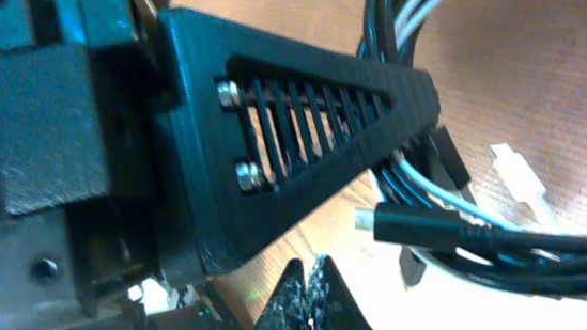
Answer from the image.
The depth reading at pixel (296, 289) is 7.6 cm.
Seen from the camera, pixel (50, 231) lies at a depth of 5.2 cm.
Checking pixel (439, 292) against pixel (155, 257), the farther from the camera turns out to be pixel (439, 292).
